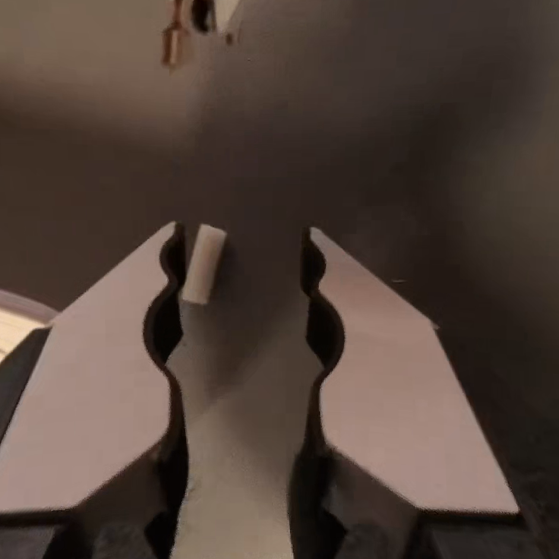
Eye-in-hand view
**Question:** How much more distant from the viewpoint is the small white cylinder located at 203,266 than the spot at 515,465? Use a full sentence.
**Answer:** The additional distance from the camera to the small white cylinder located at 203,266, beyond the spot at 515,465, is 9.5 centimetres.

**Question:** How much more distant from the viewpoint is the spot at 23,189 than the grey table located at 451,81? Use a full sentence.
**Answer:** The additional distance from the camera to the spot at 23,189, beyond the grey table located at 451,81, is 2.6 centimetres.

**Question:** Compare the depth of the spot at 409,239 and the spot at 148,378; which is closer to the camera? Use a full sentence.
**Answer:** Checking the spot at 409,239 against the spot at 148,378, the one with less depth is the spot at 148,378.

**Question:** how far away is the spot at 425,343 from the camera in this shot
Use a full sentence.
**Answer:** Along the camera's viewing axis, the spot at 425,343 is 9.3 centimetres out.

**Question:** distance camera the spot at 233,252
Use a full sentence.
**Answer:** From where the picture was taken, the spot at 233,252 is about 17.2 centimetres away.

**Question:** Are the camera and the spot at 394,357 more than 4 centimetres apart?
**Answer:** Yes

**Question:** Can you measure the spot at 425,343 to the spot at 233,252? Use a full sentence.
**Answer:** In the real scene, the spot at 425,343 and the spot at 233,252 are separated by 9.3 centimetres, point to point.

**Question:** how far away is the small white cylinder located at 203,266 from the spot at 23,189
Use a full sentence.
**Answer:** The small white cylinder located at 203,266 lies at a distance from the spot at 23,189 of about 8.5 centimetres.

